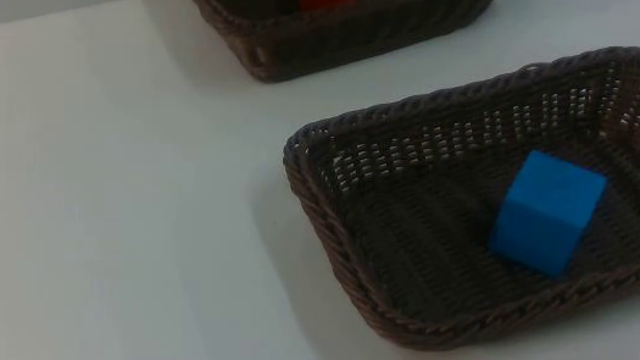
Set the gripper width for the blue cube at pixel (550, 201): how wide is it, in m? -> 0.048 m
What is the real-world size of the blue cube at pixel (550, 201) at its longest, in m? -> 0.068 m
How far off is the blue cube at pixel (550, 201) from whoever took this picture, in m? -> 0.456 m
